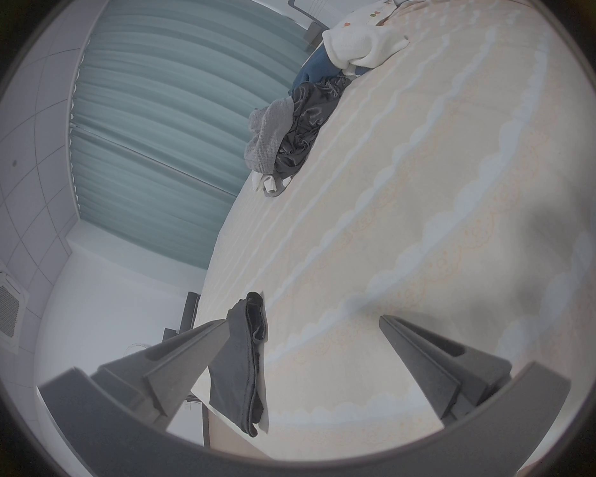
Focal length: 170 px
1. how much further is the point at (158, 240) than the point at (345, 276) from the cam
188.4 centimeters.
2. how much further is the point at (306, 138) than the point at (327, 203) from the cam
11.8 centimeters.
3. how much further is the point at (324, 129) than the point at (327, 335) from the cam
17.0 centimeters.
